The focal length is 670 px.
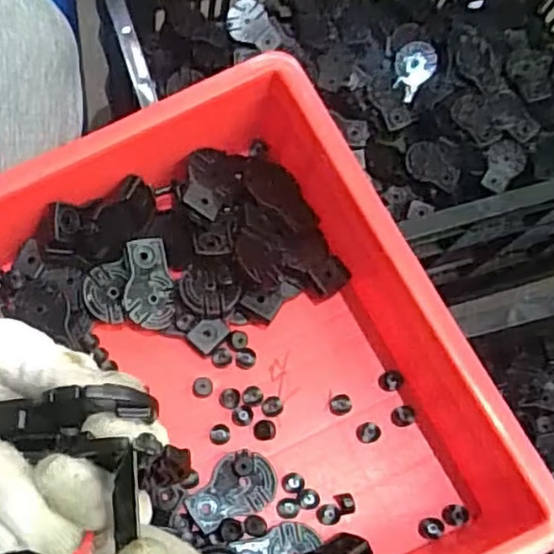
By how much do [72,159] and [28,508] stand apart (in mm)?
278

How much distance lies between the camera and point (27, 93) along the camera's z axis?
0.41 metres

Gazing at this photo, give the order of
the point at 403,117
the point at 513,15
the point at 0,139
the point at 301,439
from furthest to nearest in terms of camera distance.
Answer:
the point at 513,15
the point at 403,117
the point at 301,439
the point at 0,139

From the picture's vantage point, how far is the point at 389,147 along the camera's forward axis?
0.76 metres

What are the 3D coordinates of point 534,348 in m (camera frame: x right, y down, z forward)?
(0.246, 0.075, 0.703)

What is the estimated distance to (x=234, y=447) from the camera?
0.45 meters

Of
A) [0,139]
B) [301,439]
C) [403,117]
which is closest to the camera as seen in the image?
[0,139]

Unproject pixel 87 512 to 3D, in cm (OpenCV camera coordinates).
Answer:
(-6.2, 7.8, 20.7)

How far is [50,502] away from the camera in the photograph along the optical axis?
20.4 centimetres

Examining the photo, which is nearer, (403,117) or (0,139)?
(0,139)

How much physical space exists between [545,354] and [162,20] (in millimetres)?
507

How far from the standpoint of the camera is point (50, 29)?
42.7 centimetres

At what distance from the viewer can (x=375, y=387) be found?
0.47 meters

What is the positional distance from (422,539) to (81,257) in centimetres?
29.8

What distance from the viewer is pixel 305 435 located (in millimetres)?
459

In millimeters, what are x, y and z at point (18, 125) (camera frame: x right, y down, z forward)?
(-162, -94, 414)

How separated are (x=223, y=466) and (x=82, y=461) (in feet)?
0.80

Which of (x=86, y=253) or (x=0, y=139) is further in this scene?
(x=86, y=253)

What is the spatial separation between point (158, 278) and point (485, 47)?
1.632 feet

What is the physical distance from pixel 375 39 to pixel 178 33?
0.685 ft

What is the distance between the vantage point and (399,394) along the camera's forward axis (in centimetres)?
47.3

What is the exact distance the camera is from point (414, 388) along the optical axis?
18.36 inches

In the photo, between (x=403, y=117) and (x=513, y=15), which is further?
(x=513, y=15)
